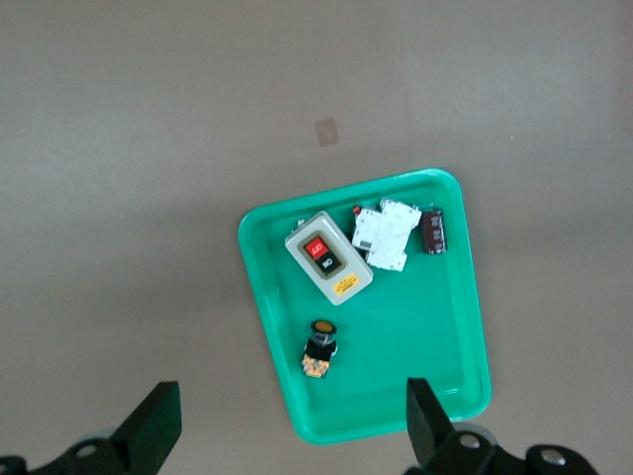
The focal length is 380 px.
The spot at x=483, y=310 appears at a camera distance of 0.493 meters.
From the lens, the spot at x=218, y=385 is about 0.530 meters away.
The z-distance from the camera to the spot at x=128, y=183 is 0.466 meters.
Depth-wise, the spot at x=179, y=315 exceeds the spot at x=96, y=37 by 0.078 meters.
